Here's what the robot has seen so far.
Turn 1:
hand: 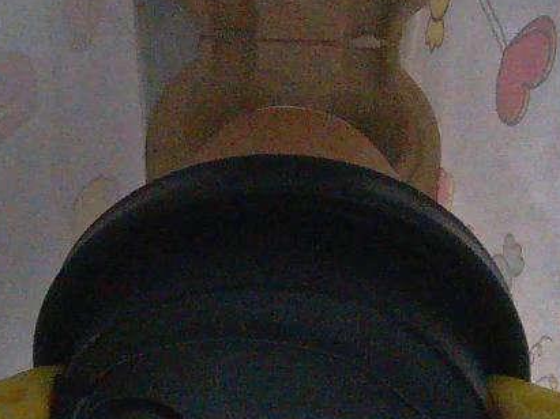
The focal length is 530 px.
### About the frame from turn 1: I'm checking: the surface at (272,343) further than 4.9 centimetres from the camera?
Yep

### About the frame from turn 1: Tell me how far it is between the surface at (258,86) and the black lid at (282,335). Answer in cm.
13.9 centimetres

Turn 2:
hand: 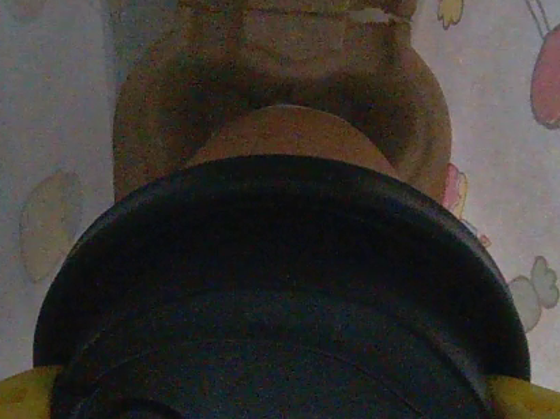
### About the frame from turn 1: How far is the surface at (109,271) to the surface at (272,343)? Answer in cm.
3.0 centimetres

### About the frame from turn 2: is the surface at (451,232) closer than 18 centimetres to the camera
Yep

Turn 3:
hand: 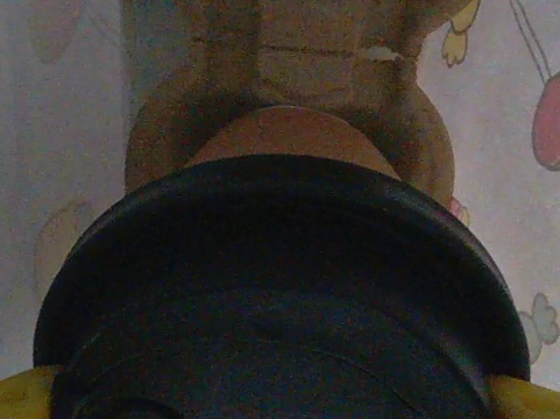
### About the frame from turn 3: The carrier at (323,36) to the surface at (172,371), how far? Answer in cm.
12.0 centimetres

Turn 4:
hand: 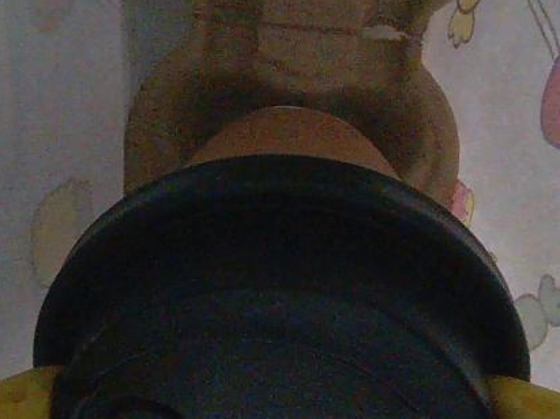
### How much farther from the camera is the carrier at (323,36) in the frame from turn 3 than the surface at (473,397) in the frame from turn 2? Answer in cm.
9.1 centimetres

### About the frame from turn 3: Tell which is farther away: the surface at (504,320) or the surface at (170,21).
The surface at (170,21)

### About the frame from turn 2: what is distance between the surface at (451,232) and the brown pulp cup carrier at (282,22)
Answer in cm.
10.4 centimetres

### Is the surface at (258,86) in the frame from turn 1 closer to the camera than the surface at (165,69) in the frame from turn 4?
Nope

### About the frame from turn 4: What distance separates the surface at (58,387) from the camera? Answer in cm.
7.9 centimetres

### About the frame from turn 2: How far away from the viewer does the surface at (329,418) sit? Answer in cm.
7.3 centimetres

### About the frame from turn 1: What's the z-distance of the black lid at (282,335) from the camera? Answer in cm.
6.7 centimetres

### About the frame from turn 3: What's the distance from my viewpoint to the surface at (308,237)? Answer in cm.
7.3 centimetres

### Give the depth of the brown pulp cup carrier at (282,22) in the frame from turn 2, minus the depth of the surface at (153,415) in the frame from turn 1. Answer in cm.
8.3 centimetres

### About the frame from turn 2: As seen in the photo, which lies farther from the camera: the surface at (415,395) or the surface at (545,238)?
The surface at (545,238)

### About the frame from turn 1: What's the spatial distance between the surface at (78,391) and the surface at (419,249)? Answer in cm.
5.3 centimetres

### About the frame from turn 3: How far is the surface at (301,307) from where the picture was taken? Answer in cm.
6.5 centimetres

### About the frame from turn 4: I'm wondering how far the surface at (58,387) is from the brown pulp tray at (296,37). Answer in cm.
11.9 centimetres

